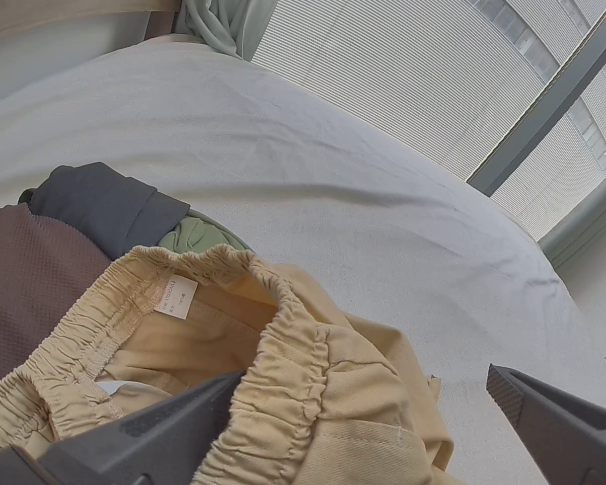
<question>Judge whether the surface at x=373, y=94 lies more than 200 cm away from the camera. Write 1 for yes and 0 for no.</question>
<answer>0</answer>
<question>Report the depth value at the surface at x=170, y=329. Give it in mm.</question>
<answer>167 mm from the camera.</answer>
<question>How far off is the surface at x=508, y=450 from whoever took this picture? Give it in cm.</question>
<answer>It's roughly 20.7 cm from the lens.</answer>
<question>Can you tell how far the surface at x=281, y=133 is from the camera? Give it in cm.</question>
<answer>52.3 cm, roughly.</answer>
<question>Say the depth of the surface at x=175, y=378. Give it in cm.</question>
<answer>15.6 cm or so.</answer>
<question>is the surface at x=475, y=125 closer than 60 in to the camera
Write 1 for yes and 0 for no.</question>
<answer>1</answer>
